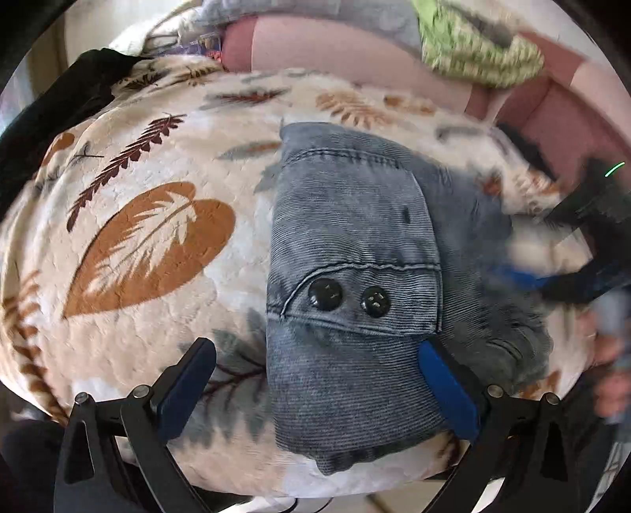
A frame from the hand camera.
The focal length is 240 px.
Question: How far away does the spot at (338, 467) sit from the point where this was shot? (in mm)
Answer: ~69 mm

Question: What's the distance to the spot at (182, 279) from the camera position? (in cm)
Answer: ~13.6 cm

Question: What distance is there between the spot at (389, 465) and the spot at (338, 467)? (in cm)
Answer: ~6.6 cm

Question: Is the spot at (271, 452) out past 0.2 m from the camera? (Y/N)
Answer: N

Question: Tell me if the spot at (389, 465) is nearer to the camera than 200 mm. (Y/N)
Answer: Y

